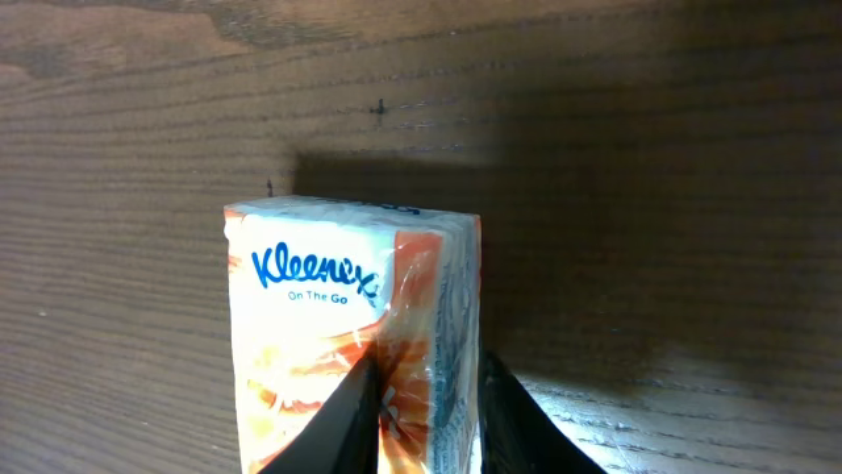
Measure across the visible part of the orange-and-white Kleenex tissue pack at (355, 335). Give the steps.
Real size ≈ 5.6 cm
Endpoints: (232, 335), (478, 335)
Size in pixels = 478 − 232 = 246 px
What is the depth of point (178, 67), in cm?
12.0
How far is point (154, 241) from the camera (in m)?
0.134
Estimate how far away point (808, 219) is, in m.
0.078
